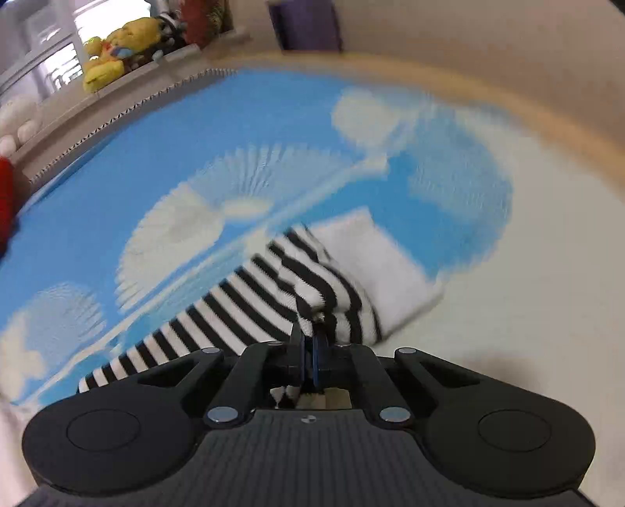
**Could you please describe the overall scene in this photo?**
A dark gripper reaches over a blue and white patterned fabric surface that looks like a bed, holding or touching a black-and-white striped cloth with a plain white part. In the background there are some yellow plush-like items on a ledge near a bright window. The view is tilted, and a pale wall runs along the top right.

**How far would I have to move to get from the point at column 206, row 218 to the yellow plush toy at column 113, row 51 in a straight line (centimeters)? No need to be exact. Digits only.**
109

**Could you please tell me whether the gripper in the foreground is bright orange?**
No, it's black and dark grey.

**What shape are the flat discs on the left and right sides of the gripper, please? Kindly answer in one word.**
Round

